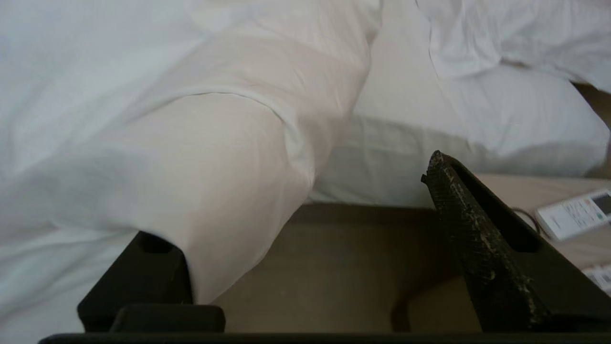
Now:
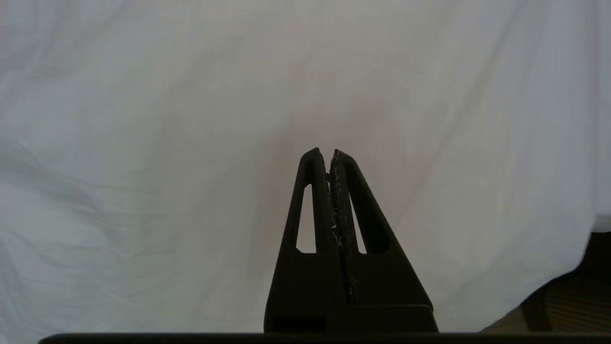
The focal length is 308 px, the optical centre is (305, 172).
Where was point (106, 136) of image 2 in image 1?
out of view
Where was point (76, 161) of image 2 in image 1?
out of view
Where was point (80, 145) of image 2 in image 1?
out of view
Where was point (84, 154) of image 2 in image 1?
out of view
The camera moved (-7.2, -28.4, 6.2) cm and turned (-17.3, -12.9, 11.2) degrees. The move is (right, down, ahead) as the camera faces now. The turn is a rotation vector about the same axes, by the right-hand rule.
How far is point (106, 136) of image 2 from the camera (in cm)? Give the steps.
In image 1: out of view, so can't triangulate
Estimated depth: about 22.9 cm
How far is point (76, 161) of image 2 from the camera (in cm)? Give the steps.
In image 1: out of view, so can't triangulate
Estimated depth: about 23.0 cm
